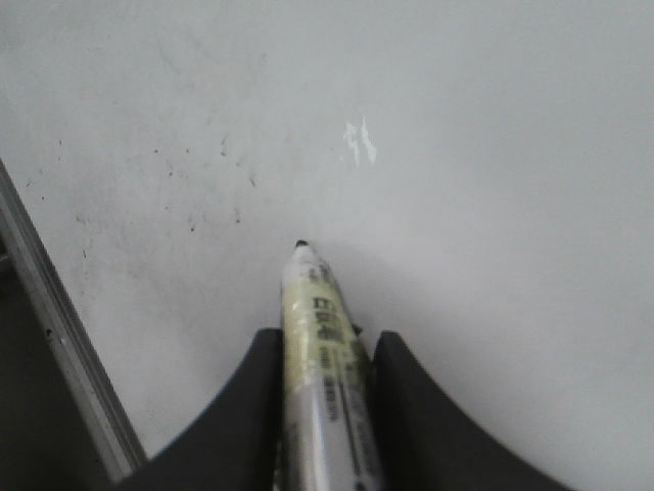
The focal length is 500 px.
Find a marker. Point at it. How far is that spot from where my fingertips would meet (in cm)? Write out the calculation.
Where the fingertips would meet: pixel (334, 370), depth ≈ 11.7 cm
Marker: pixel (328, 430), depth ≈ 8.1 cm
Forward = object depth − fingertip depth = 8.1 − 11.7 = -3.6 cm
Right of the fingertips ≈ -0.1 cm
Down from the fingertips ≈ -0.1 cm
Straight-line distance = √(forward² + right² + down²) = √((-3.6)² + (-0.1)² + (-0.1)²) = 3.6 cm
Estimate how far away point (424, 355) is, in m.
0.149
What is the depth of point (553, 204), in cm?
13.3
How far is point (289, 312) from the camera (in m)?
0.115
